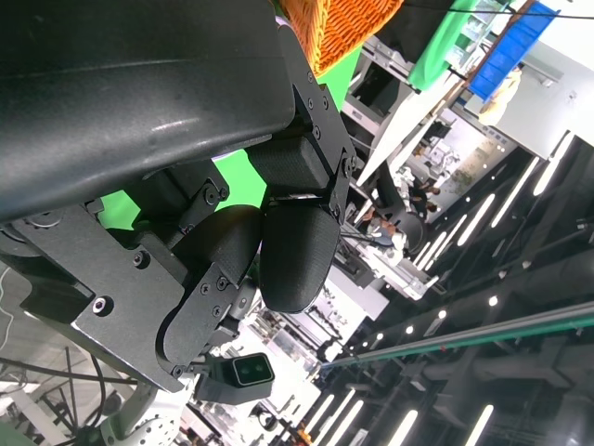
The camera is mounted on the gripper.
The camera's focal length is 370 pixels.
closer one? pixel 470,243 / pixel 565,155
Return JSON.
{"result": "pixel 565,155"}
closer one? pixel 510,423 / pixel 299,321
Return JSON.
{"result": "pixel 510,423"}
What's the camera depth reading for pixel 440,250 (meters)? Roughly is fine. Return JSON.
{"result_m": 6.1}
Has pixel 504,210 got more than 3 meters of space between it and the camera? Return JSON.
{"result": true}
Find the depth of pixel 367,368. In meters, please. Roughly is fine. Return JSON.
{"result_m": 6.1}
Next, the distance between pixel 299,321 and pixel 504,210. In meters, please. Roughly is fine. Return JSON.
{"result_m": 3.6}
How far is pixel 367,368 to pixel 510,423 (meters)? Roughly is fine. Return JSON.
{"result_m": 2.6}
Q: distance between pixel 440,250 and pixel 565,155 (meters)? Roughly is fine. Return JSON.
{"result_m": 2.2}
